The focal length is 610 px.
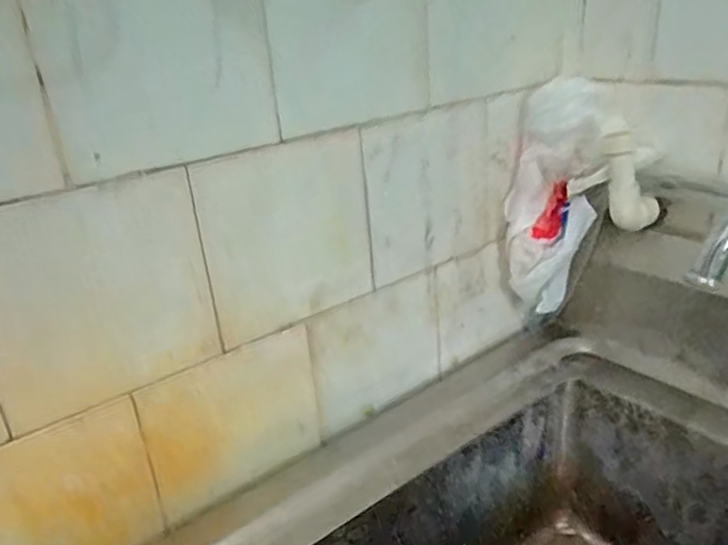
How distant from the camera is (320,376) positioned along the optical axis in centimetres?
55.7

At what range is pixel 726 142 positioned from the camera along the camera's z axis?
0.558 m

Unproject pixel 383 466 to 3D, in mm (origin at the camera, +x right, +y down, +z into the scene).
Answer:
(16, 164, 521)

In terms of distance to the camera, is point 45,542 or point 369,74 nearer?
point 45,542

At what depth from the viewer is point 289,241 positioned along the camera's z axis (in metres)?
0.498

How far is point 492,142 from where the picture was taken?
605 mm

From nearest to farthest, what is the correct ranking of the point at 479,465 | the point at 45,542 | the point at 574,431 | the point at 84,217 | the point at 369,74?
the point at 84,217 < the point at 45,542 < the point at 369,74 < the point at 479,465 < the point at 574,431

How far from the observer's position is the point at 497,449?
594 mm

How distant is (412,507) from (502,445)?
119mm

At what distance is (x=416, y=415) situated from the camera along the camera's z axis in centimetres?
57.2

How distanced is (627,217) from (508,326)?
0.184 metres

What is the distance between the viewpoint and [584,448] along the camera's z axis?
0.640 meters

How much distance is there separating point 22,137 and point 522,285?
46.9cm

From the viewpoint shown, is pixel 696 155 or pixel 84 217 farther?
pixel 696 155

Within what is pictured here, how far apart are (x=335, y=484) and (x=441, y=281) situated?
0.215 m

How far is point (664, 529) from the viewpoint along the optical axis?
0.592 metres

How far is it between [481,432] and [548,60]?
15.09 inches

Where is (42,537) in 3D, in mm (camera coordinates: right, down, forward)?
(-226, 187, 433)

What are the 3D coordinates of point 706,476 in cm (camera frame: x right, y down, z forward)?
(30.8, 18.4, 55.0)

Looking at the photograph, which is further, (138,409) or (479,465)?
(479,465)

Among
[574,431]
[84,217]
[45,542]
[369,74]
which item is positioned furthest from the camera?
[574,431]

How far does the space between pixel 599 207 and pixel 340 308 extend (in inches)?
11.43

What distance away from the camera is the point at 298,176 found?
0.472 m
